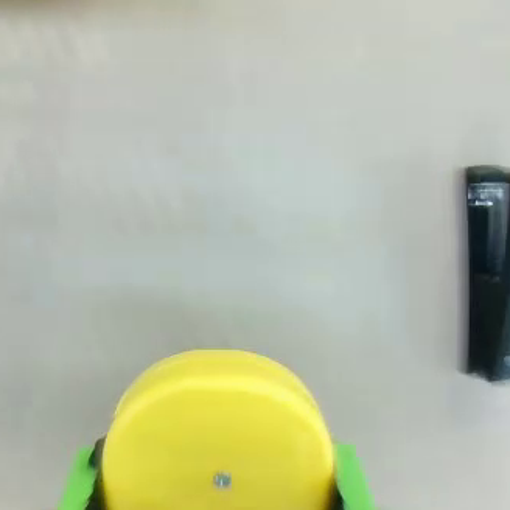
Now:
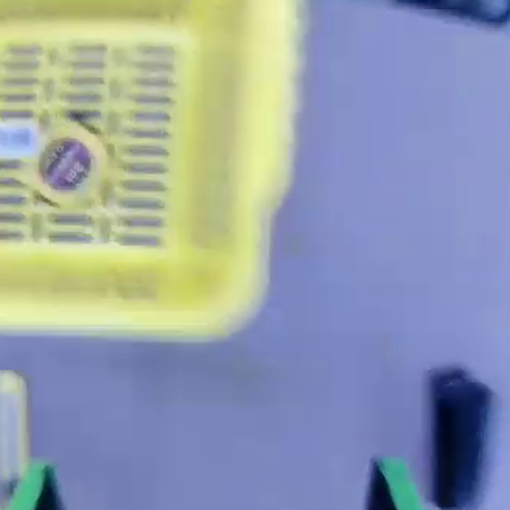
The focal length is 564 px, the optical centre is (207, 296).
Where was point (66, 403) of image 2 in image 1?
out of view
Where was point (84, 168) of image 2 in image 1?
out of view
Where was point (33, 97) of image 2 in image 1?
out of view
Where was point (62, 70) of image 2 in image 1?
out of view
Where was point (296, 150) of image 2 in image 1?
out of view
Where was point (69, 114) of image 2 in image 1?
out of view
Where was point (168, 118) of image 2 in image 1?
out of view
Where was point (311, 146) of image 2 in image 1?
out of view
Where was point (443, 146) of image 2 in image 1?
out of view
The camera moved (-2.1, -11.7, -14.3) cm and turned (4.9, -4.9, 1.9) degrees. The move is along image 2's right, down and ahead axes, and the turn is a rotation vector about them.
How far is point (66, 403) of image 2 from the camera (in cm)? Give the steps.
Same point in image 1: out of view, so can't triangulate
Estimated depth ≈ 42.4 cm
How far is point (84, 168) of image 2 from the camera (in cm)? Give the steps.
Same point in image 1: out of view, so can't triangulate
Estimated depth ≈ 39.0 cm
